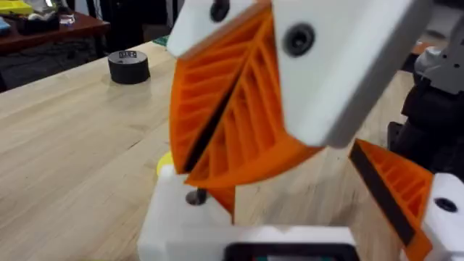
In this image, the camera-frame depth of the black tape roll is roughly 22.6in.
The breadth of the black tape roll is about 3.2in.
